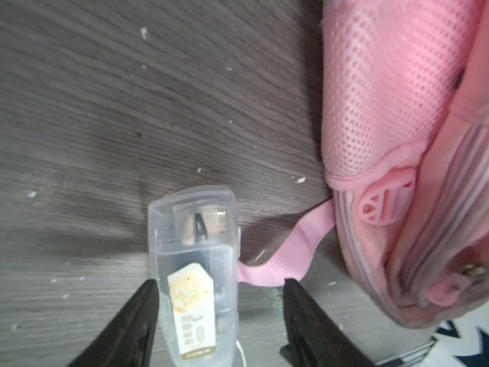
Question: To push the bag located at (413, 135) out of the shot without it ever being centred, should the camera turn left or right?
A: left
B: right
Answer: A: left

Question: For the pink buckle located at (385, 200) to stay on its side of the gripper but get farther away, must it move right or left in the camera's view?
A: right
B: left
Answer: A: right

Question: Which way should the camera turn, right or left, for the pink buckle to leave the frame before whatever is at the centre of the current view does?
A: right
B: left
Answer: B: left

